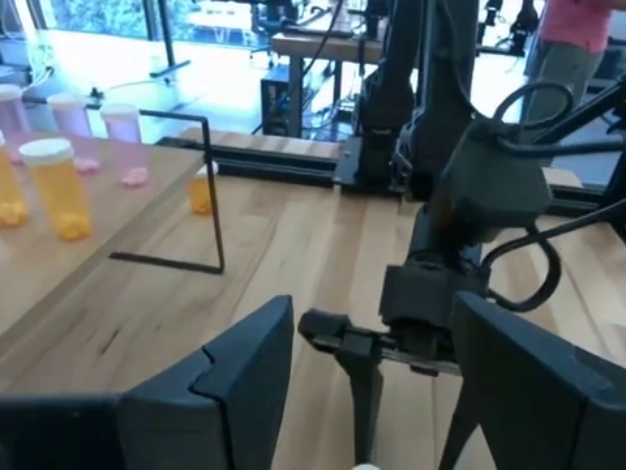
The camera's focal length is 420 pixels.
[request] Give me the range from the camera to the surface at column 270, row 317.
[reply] 3.5in
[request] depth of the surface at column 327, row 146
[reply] 31.9in
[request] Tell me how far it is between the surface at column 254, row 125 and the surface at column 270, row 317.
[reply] 124.9in
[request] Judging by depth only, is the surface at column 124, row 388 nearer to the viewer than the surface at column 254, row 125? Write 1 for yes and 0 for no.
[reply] 1
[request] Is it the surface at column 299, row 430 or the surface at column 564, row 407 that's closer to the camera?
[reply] the surface at column 564, row 407
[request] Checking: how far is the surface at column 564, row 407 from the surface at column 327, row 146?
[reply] 30.5in
